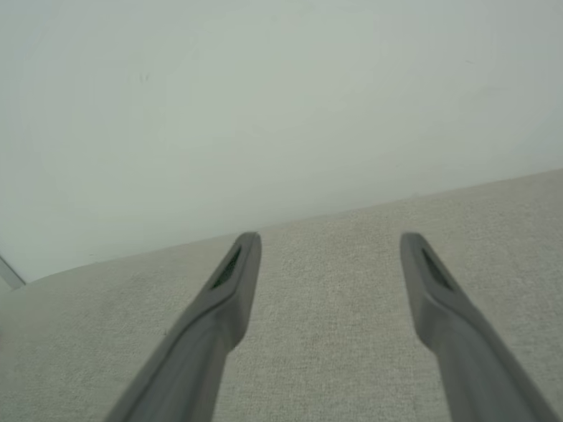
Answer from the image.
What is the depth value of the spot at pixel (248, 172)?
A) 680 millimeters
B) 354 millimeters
A
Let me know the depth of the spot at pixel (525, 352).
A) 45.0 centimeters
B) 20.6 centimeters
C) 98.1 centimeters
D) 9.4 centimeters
B
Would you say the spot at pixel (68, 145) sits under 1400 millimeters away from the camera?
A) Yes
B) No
A
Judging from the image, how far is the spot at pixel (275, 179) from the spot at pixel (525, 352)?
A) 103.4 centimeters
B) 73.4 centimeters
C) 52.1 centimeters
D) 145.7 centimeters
C
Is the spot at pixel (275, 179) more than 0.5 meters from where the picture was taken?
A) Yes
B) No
A
